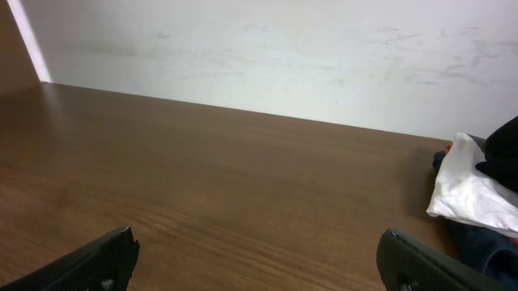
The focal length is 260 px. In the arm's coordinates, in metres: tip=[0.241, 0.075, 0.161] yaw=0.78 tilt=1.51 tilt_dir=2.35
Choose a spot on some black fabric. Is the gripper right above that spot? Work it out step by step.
Black fabric: pixel (498, 166)
Spot straight below the gripper: below the image
Error right in the image ≈ 0.262 m
Error up in the image ≈ 0.171 m
Image right, in the arm's axes = (cos(yaw), sin(yaw)) = (cos(0.78), sin(0.78)) = (0.711, 0.703)
Image up, in the arm's axes = (-sin(yaw), cos(yaw)) = (-0.703, 0.711)
Move = error right × image right + error up × image up = 0.262 × (0.711, 0.703) + 0.171 × (-0.703, 0.711) = (0.066, 0.306) m
Target = tip + move = (0.241, 0.075) + (0.066, 0.306) = (0.307, 0.381) m
Length of the move = √(0.066² + 0.306²) = 0.313 m
Lined up (within 0.02 m)? 0.313 ≥ 0.02, so no
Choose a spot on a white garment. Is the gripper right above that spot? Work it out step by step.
White garment: pixel (472, 200)
Spot straight below the gripper: below the image
Error right in the image ≈ 0.236 m
Error up in the image ≈ 0.156 m
Image right, in the arm's axes = (cos(yaw), sin(yaw)) = (cos(0.78), sin(0.78)) = (0.711, 0.703)
Image up, in the arm's axes = (-sin(yaw), cos(yaw)) = (-0.703, 0.711)
Move = error right × image right + error up × image up = 0.236 × (0.711, 0.703) + 0.156 × (-0.703, 0.711) = (0.058, 0.277) m
Target = tip + move = (0.241, 0.075) + (0.058, 0.277) = (0.299, 0.352) m
Length of the move = √(0.058² + 0.277²) = 0.283 m
Lined up (within 0.02 m)? 0.283 ≥ 0.02, so no
